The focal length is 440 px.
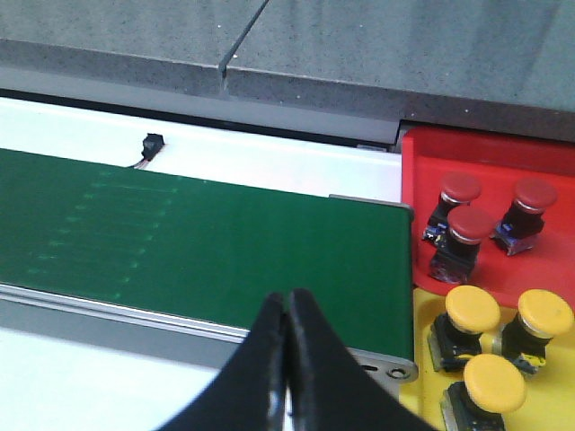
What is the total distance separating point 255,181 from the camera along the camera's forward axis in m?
0.532

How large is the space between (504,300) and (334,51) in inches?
14.17

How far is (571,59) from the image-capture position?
56.9 centimetres

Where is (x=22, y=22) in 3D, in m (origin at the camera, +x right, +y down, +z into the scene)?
(-0.359, -0.250, 0.612)

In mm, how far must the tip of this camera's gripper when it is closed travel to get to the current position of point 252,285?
229

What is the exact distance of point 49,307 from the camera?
341 millimetres

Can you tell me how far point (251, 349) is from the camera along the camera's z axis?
8.3cm

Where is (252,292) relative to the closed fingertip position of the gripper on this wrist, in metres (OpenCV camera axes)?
(-0.027, 0.034, 0.221)

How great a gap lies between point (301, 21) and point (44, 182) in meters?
0.409

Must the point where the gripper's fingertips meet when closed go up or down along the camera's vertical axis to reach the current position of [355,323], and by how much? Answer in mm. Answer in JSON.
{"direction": "down", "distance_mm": 53}

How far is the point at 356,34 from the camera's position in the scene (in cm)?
61.0

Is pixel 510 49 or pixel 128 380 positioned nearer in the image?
pixel 128 380

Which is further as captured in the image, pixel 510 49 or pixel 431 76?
pixel 510 49

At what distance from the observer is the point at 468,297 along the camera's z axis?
0.327 meters

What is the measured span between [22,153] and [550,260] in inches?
21.32

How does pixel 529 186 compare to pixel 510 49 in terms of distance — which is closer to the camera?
pixel 529 186

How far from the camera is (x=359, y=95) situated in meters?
0.522

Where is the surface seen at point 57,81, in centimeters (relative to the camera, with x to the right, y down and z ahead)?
(-31.4, -17.1, 61.7)

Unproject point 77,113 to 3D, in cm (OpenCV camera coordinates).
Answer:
(-29.1, -12.9, 62.8)

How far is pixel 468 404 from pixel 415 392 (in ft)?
0.128

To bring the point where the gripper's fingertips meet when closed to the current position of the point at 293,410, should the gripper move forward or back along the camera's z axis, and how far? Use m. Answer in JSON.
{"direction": "back", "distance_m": 0.030}

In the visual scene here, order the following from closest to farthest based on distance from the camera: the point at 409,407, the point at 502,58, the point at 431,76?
the point at 409,407, the point at 431,76, the point at 502,58

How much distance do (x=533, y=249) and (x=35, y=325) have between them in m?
0.482

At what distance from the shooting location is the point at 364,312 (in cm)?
32.7

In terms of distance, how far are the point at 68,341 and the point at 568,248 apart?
1.605 ft

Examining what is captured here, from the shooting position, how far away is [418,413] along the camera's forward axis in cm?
32.3

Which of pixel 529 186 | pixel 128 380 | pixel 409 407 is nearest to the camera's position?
pixel 409 407
